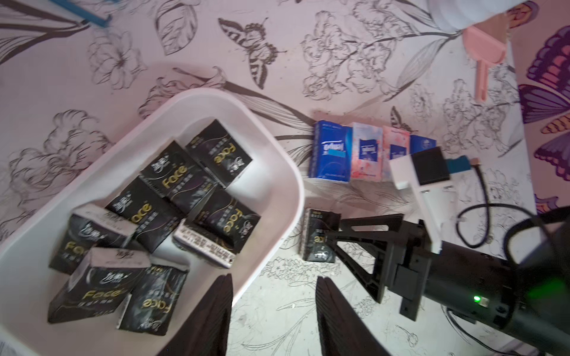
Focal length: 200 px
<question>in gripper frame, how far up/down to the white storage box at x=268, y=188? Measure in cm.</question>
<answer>Down: 4.5cm.</answer>
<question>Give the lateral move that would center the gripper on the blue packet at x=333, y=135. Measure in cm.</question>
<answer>Right: 7.6cm.</answer>
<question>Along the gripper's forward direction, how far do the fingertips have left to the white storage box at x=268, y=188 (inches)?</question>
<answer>Approx. 6.5in.</answer>
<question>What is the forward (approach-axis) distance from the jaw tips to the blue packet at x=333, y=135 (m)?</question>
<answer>Approx. 0.192m.</answer>
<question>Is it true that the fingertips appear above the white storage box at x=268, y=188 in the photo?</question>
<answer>No.</answer>
